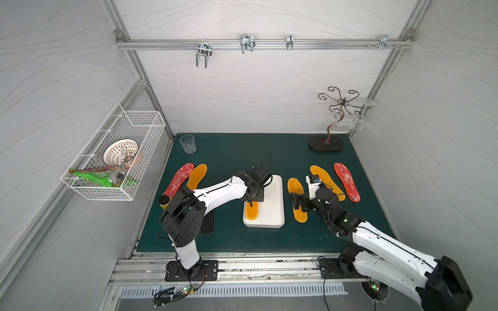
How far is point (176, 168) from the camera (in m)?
1.063
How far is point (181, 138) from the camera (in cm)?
110.2
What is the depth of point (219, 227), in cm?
85.5
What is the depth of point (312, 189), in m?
0.735
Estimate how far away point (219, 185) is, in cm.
56.4
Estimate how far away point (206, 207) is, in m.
0.470
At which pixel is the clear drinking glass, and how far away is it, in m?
(187, 141), 1.159 m
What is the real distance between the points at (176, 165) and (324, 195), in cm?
81.0
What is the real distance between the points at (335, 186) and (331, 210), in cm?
42.4
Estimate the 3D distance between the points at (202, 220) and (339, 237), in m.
0.425
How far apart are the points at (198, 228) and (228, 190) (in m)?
0.133
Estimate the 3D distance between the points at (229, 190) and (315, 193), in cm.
29.8
